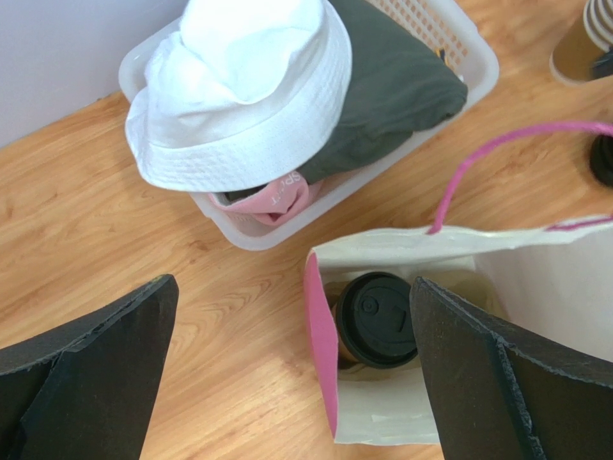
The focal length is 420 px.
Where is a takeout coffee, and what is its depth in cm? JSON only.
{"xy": [375, 319], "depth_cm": 37.6}
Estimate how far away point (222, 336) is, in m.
0.495
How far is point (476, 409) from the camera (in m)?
0.094
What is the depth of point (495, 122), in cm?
54.3
